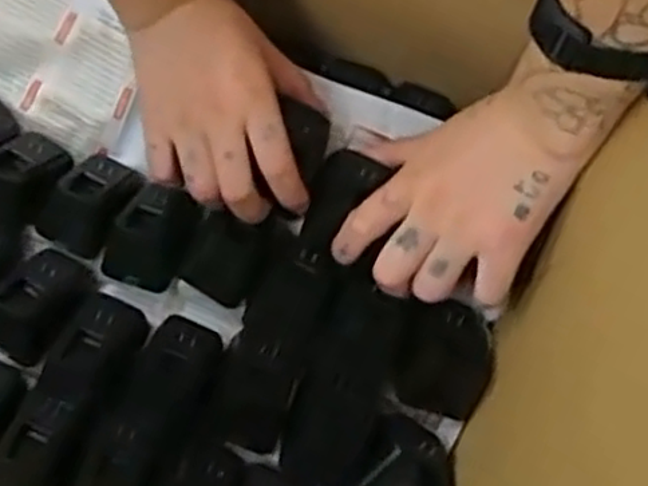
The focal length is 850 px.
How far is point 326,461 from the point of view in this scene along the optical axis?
47.8 cm

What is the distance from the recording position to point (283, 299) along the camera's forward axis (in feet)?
1.614

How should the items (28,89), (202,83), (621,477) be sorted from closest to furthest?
(621,477)
(202,83)
(28,89)

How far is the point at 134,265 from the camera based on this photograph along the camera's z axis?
1.620 ft

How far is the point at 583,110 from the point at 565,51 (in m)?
0.047

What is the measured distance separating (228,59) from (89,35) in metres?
0.117

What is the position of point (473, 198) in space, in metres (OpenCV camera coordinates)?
(0.076, -0.024, 0.465)

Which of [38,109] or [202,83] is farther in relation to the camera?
[38,109]

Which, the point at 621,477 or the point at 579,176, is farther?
the point at 579,176

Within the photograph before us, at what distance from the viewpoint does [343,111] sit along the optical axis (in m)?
0.546

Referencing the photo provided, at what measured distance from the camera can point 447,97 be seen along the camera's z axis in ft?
1.937

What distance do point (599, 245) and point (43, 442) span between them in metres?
0.297

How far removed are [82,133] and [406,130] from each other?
20.4 centimetres

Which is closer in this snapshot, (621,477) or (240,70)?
(621,477)

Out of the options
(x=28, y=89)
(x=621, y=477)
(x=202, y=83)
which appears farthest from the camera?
(x=28, y=89)

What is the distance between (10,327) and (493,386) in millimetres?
269

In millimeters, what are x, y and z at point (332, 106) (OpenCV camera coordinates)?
(4, -87, 544)

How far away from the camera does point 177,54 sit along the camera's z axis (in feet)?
1.502

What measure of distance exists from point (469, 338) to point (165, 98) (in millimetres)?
216

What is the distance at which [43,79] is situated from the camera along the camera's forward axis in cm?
51.7

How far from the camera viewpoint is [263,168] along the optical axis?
46.0 centimetres

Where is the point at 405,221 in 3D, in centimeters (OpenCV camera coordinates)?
(4.2, -1.2, 47.5)

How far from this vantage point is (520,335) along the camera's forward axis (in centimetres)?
48.0
